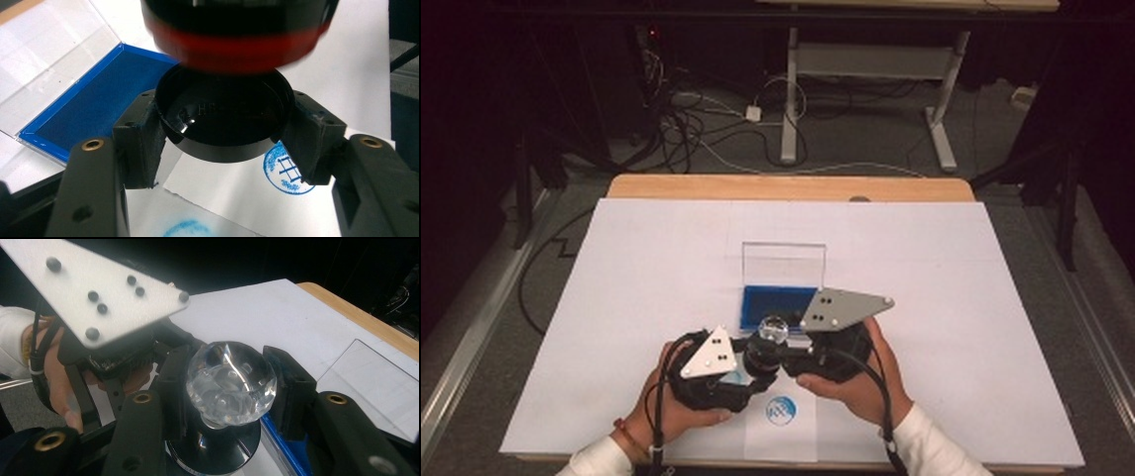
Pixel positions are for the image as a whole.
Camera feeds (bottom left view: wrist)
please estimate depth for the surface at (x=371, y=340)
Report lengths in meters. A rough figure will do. Looks like 0.39 m.
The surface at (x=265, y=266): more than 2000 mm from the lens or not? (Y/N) N.
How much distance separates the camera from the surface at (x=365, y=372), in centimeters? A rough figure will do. Somewhere near 24 cm.
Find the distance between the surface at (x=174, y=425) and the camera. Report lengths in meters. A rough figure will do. That's 0.08 m.
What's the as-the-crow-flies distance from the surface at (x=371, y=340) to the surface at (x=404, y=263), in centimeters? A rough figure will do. Somewhere around 144 cm.
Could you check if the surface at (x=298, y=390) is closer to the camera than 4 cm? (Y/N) N.
